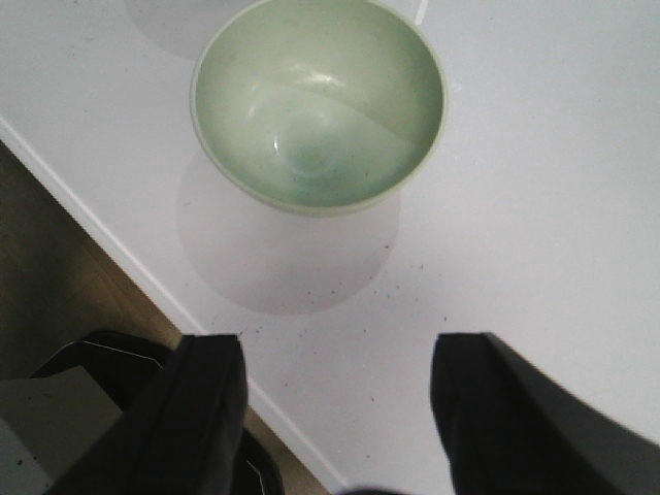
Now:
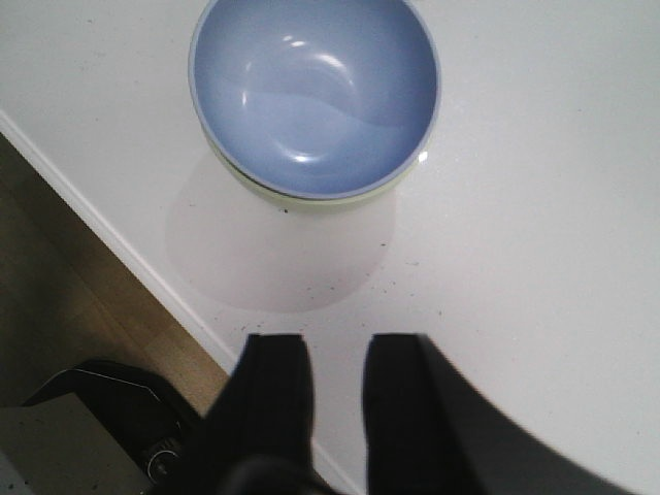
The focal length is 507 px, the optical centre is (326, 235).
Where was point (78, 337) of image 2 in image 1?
[85, 308]
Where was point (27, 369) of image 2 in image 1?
[35, 340]
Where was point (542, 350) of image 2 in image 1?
[550, 358]
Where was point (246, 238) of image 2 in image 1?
[245, 240]
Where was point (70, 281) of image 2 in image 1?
[75, 252]
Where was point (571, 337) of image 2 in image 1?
[580, 345]
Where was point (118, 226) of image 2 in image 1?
[111, 226]
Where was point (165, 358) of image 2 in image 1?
[171, 329]
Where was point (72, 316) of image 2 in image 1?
[78, 287]
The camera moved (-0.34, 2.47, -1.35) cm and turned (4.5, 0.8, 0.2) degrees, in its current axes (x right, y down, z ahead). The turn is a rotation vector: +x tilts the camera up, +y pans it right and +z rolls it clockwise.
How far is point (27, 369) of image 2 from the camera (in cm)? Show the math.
Same point in image 1: (35, 340)
Lens distortion: small
Without the rotation = (35, 340) rotated by (-4.5, -0.8, -0.2) degrees = (20, 384)
Shift in y = 384 - 369 = 15 px
Pixels from centre = 384 - 235 = 149 px
Depth = (focal length · move down - pixels from centre · move ahead) / shift = (507 · 2.47 - 149 · (-1.35)) / 15 = (1252.29 - (-201.15)) / 15 = 1453.44 / 15 = 96.9 cm
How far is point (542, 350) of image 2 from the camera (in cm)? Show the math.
Same point in image 1: (550, 358)
Lens distortion: small
Without the rotation = (550, 358) rotated by (-4.5, -0.8, -0.2) degrees = (547, 399)
Shift in y = 399 - 350 = 49 px
Pixels from centre = 399 - 235 = 164 px
Depth = (focal length · move down - pixels from centre · move ahead) / shift = (507 · 2.47 - 164 · (-1.35)) / 49 = (1252.29 - (-221.4)) / 49 = 1473.69 / 49 = 30.1 cm
